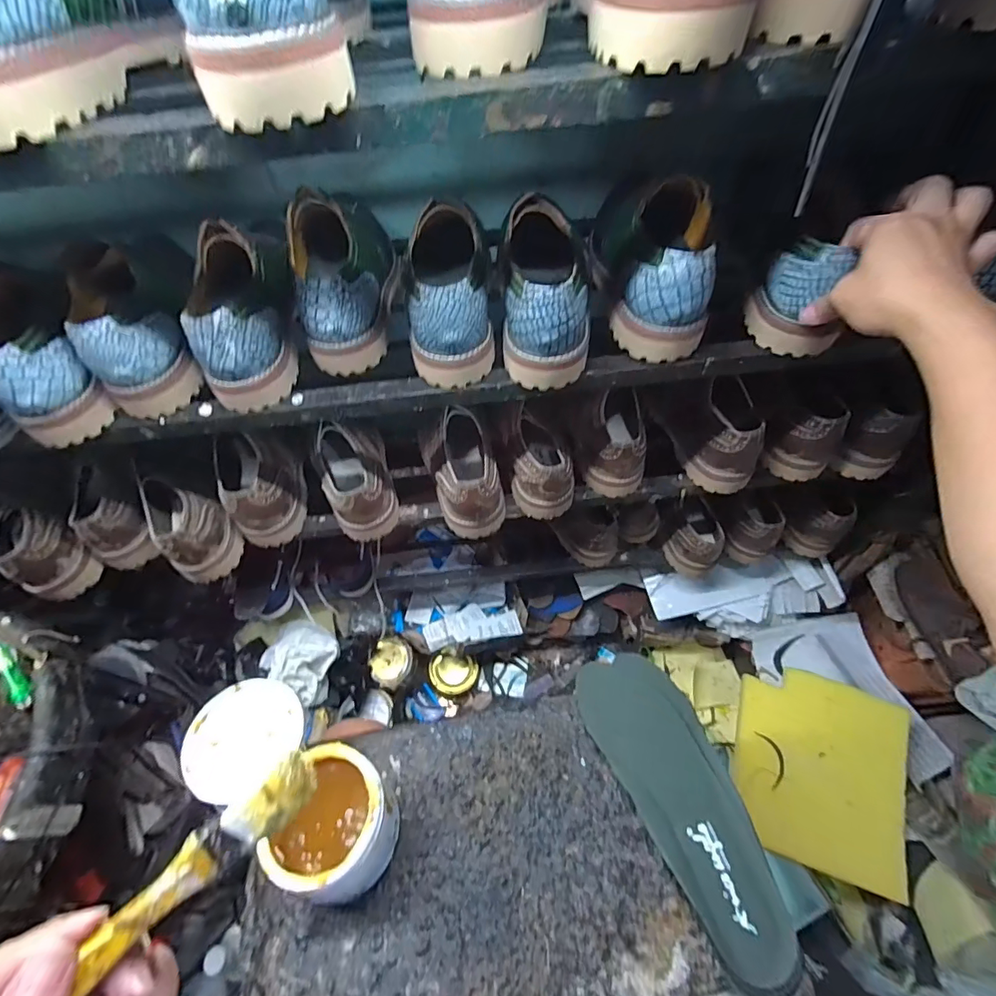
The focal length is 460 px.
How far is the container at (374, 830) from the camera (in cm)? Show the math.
Endpoints: (365, 755), (288, 893)
Real size ≈ 14.5 cm
Size in pixels = √((365 − 288)² + (893 − 755)²) = 158 px
Distance = focal length × real size / size in pixels = 460 × 14.5 / 158 = 42.2 cm
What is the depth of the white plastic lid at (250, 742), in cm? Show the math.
Endpoints: (187, 788), (291, 688)
Real size ≈ 14.4 cm
Size in pixels = √((291 − 187)² + (788 − 688)²) = 144 px
Distance = focal length × real size / size in pixels = 460 × 14.4 / 144 = 46.0 cm
